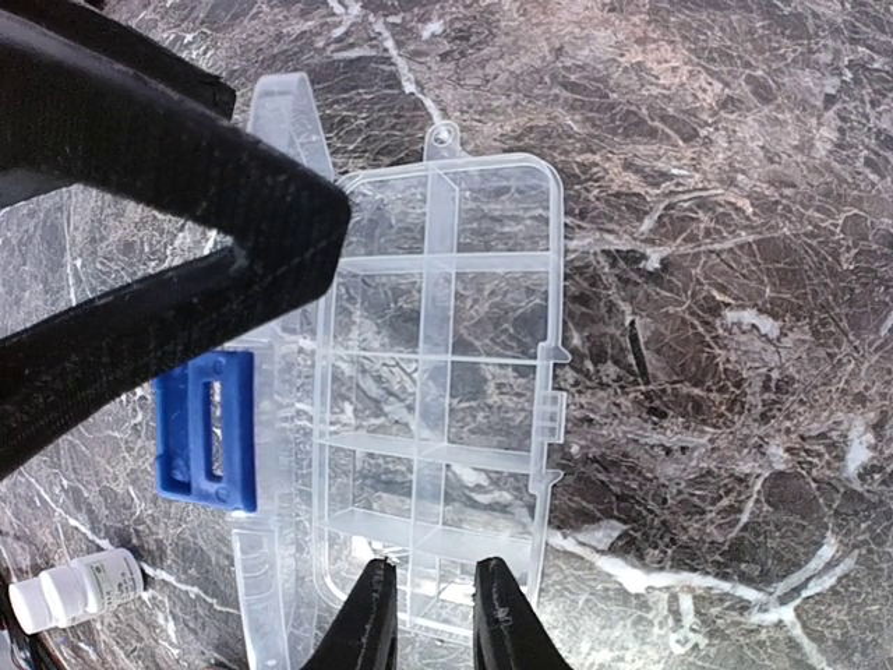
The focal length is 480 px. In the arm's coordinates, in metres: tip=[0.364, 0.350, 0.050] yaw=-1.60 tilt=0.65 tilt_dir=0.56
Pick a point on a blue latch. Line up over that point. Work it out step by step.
Blue latch: pixel (184, 464)
Spot straight below the gripper: (486, 528)
Gap right in the image ≈ -0.026 m
Gap up in the image ≈ 0.029 m
Image right, in the arm's axes = (cos(yaw), sin(yaw)) = (cos(-1.60), sin(-1.60)) = (-0.029, -1.000)
Image up, in the arm's axes = (-sin(yaw), cos(yaw)) = (1.000, -0.029)
Move = gap right × image right + gap up × image up = -0.026 × (-0.029, -1.000) + 0.029 × (1.000, -0.029) = (0.030, 0.025) m
New position = tip + move = (0.364, 0.350) + (0.030, 0.025) = (0.394, 0.375) m
Length of the move = √(0.030² + 0.025²) = 0.039 m
Lined up before the move (within 0.02 m)? 0.039 ≥ 0.02, so no
